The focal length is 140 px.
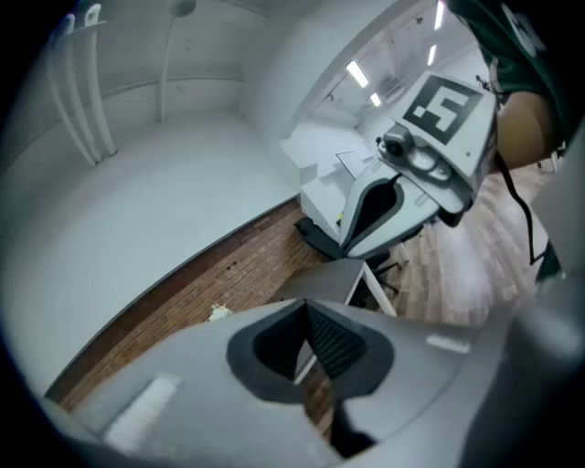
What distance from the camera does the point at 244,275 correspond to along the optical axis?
1.149 metres

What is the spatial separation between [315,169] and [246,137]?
102.7 centimetres

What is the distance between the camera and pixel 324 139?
109.43 inches

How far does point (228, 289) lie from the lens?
103.9 cm

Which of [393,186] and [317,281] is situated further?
[317,281]

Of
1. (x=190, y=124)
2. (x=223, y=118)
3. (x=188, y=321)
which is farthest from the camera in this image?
(x=223, y=118)

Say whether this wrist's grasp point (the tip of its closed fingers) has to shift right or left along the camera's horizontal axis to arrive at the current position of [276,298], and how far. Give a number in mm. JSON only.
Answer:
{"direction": "left", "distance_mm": 189}

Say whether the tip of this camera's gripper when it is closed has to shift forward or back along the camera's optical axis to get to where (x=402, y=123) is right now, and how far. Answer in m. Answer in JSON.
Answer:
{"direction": "back", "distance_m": 0.025}

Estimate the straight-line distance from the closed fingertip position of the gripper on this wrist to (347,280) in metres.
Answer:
0.676

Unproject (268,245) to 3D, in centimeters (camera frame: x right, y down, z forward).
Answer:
(-29.9, 13.0, 137.3)

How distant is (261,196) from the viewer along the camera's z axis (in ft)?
4.490

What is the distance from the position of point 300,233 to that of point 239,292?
922mm

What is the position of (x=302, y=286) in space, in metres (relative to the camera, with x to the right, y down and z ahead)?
(0.032, 0.408, 1.002)

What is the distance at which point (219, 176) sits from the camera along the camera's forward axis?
3.891 feet

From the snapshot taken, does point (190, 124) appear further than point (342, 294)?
Yes

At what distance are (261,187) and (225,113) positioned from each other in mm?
1402

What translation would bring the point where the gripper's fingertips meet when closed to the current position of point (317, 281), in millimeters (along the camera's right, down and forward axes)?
(129, 284, 814)

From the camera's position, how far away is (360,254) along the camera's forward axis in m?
0.134

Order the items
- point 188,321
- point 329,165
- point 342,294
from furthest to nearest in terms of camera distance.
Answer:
1. point 329,165
2. point 188,321
3. point 342,294

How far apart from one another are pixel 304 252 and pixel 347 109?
15.650 feet

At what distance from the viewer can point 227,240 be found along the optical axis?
1169 mm

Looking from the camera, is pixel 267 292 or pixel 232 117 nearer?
pixel 267 292

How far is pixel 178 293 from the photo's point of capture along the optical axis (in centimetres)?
81.5

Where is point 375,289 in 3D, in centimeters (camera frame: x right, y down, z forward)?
(51.3, 37.8, 81.2)

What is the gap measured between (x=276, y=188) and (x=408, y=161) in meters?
1.521

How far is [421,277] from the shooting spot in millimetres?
1066

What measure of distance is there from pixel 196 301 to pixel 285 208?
130.6 centimetres
